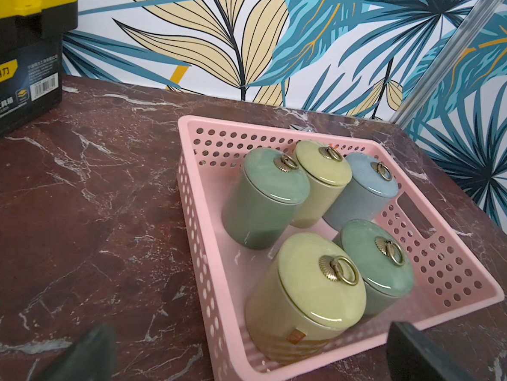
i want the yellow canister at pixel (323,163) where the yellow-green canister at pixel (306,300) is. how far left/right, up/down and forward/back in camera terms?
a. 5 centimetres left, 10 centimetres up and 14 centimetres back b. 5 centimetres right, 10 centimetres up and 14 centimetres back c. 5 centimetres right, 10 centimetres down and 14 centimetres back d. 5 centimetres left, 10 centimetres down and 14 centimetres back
d
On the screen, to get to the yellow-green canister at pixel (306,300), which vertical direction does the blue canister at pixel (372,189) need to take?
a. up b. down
b
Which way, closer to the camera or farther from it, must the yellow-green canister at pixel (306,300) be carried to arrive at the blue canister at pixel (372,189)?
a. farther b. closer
a
